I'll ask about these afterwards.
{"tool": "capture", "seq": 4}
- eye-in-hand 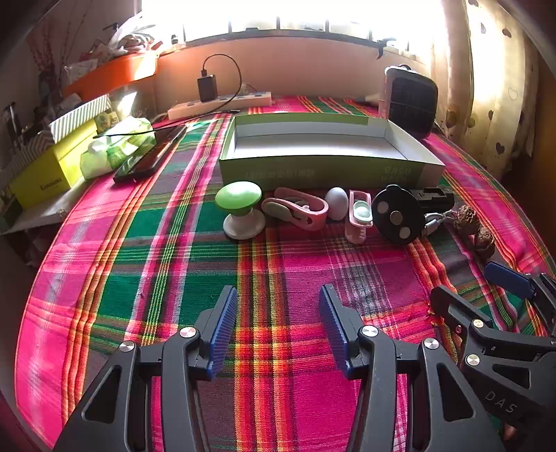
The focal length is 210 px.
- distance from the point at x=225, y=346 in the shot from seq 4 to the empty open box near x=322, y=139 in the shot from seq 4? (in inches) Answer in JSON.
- {"estimate_in": 11.2}
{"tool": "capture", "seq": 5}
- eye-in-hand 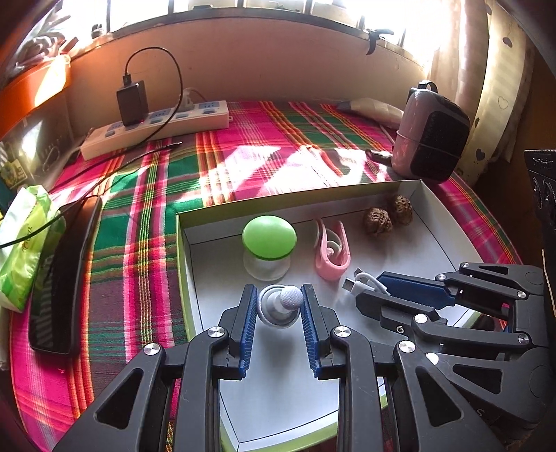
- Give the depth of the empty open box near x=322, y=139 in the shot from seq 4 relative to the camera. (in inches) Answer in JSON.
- {"estimate_in": 11.0}
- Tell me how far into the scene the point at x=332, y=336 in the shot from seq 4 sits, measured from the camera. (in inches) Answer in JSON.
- {"estimate_in": 3.4}
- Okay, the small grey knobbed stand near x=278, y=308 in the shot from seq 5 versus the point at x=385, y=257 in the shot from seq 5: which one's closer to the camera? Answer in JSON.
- {"estimate": "small grey knobbed stand near x=278, y=308 in the shot from seq 5"}
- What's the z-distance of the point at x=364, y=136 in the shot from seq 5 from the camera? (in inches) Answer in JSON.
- {"estimate_in": 13.0}
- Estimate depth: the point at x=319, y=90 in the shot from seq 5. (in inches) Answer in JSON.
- {"estimate_in": 16.0}
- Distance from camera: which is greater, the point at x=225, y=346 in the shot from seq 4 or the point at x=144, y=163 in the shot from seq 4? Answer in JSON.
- {"estimate": "point at x=144, y=163 in the shot from seq 4"}
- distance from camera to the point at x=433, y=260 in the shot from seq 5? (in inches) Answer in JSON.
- {"estimate_in": 6.7}
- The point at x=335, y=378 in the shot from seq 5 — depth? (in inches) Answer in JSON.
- {"estimate_in": 2.6}
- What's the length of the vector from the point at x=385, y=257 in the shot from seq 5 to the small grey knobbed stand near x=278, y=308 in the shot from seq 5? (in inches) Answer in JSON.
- {"estimate_in": 4.4}
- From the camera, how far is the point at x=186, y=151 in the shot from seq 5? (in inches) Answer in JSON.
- {"estimate_in": 9.3}
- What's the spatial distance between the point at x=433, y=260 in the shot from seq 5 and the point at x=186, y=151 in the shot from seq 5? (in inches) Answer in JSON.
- {"estimate_in": 11.9}
